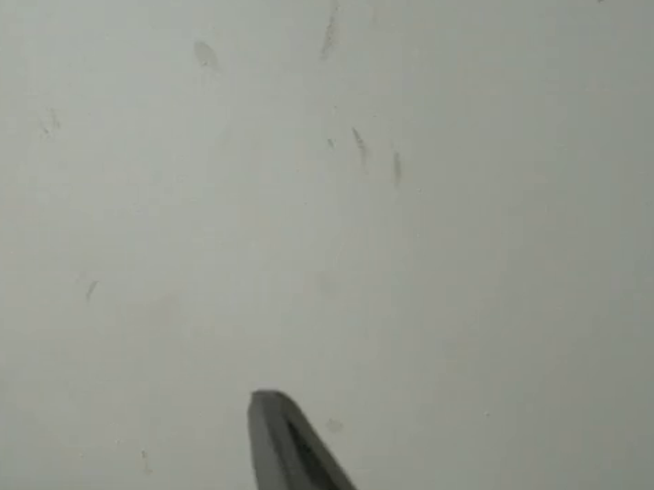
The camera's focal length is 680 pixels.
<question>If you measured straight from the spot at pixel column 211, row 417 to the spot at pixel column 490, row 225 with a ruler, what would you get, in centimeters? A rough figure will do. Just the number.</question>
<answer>19</answer>
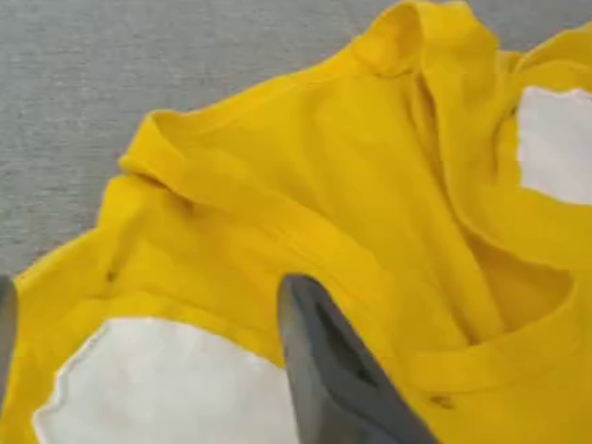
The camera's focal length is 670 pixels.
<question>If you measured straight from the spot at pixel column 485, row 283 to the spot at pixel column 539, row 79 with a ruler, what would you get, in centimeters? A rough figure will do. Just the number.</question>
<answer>11</answer>
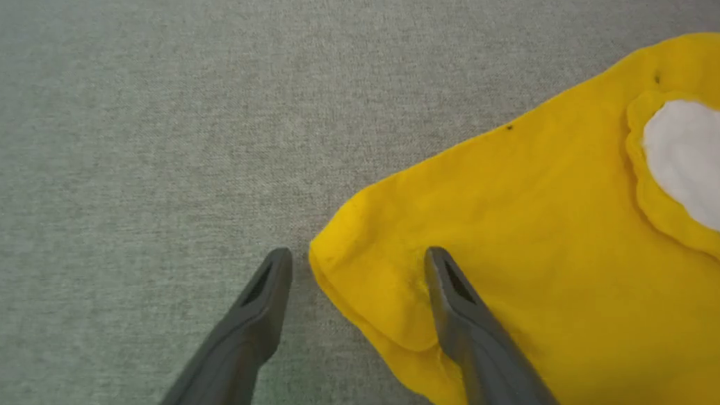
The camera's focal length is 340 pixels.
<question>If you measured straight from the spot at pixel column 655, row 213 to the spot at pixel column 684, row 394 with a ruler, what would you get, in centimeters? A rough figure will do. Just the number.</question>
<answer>5</answer>
